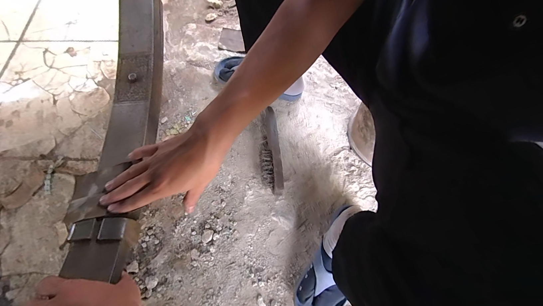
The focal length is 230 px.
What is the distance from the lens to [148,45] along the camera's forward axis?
0.42 m

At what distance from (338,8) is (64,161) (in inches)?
28.86

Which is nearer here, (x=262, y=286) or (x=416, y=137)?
(x=416, y=137)

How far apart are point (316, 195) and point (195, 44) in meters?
0.58

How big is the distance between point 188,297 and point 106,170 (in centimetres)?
32.4

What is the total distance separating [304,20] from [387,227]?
24.2 cm

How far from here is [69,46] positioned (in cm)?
75.7

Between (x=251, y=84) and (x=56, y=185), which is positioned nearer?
(x=251, y=84)

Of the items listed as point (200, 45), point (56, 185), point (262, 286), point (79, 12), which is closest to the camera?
point (262, 286)

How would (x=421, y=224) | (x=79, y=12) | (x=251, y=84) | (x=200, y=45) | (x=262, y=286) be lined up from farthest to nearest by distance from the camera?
(x=79, y=12), (x=200, y=45), (x=262, y=286), (x=251, y=84), (x=421, y=224)

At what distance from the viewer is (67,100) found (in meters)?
0.68

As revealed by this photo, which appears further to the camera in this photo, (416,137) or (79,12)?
(79,12)

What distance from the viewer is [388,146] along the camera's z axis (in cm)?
32.6

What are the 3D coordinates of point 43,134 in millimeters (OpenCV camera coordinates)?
(-627, -52, 640)

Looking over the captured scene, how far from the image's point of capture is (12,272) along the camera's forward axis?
0.51 meters

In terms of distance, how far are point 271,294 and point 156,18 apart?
61.5 cm

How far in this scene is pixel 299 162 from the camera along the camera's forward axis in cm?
61.7

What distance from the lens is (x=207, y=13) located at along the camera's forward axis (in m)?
0.80

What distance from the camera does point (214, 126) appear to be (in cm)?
26.9

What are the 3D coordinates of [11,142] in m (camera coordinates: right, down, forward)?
(-0.707, -0.028, 0.632)

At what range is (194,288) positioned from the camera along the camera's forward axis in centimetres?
49.9

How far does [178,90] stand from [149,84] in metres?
0.29

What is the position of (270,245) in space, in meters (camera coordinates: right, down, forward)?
(-0.003, 0.217, 0.548)
